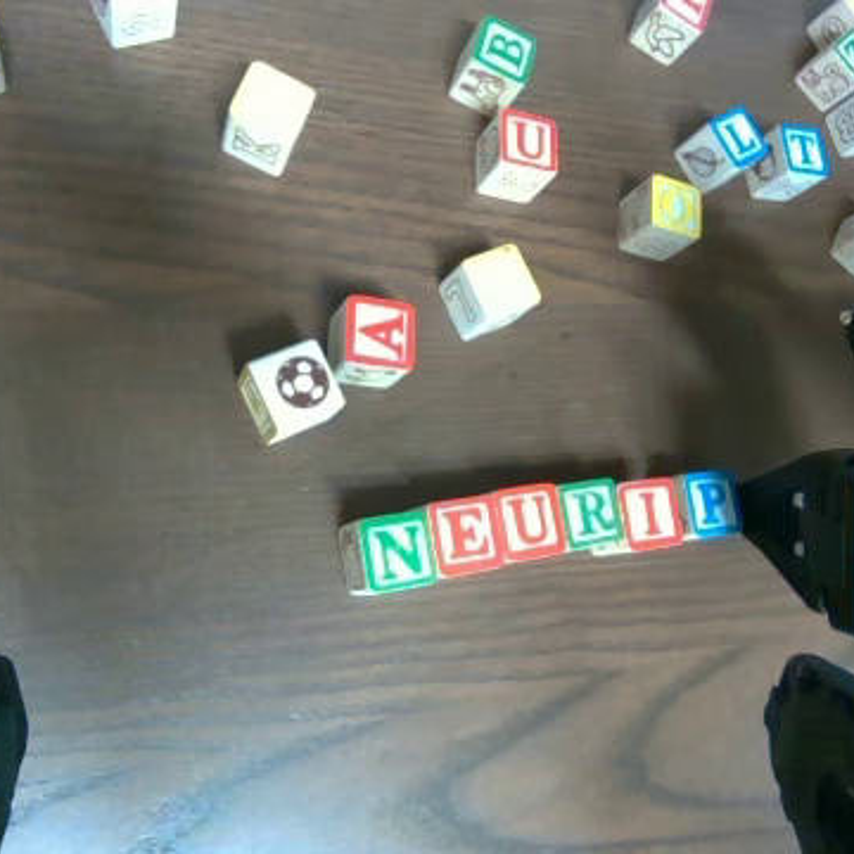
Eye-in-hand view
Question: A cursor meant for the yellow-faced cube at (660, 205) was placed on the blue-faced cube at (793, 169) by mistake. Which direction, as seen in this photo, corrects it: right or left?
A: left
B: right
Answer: A: left

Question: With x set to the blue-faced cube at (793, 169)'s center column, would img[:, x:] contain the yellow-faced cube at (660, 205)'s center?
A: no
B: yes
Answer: A: no

